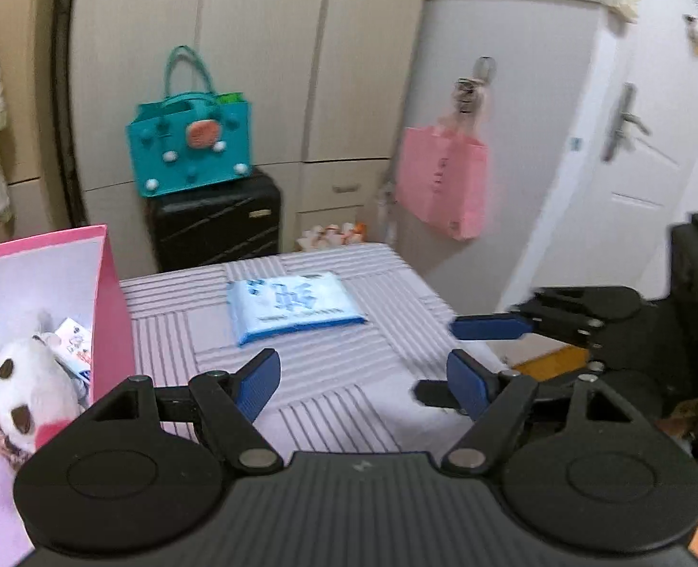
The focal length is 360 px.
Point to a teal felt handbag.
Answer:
(189, 140)

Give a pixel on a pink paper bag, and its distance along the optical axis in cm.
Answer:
(439, 183), 95.5 cm

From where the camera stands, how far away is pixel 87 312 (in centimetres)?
26.9

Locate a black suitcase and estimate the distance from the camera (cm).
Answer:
(215, 223), 82.6 cm

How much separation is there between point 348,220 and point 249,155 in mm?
586

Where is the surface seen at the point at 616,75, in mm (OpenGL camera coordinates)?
(615, 477, -538)

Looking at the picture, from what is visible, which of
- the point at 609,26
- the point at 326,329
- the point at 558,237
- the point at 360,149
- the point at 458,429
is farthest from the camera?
the point at 360,149

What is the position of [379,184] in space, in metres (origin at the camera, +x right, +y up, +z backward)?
(0.114, 0.376, -1.311)

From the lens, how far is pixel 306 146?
1.068m

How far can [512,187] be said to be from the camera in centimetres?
80.0

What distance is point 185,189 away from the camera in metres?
0.791

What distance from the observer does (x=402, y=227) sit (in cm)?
127.0

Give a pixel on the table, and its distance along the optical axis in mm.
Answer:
(337, 406), 282 mm

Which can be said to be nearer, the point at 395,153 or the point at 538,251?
the point at 538,251

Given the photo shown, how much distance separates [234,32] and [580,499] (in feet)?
3.409

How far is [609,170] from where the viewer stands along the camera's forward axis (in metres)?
0.721

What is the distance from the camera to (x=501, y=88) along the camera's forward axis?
75.9 centimetres

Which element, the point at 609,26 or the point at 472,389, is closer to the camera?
the point at 472,389

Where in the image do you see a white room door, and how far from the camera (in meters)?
[641, 169], 0.770 meters

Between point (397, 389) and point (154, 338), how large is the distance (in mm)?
230

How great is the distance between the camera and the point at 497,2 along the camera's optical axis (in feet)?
2.222

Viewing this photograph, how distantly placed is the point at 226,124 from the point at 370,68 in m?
0.535
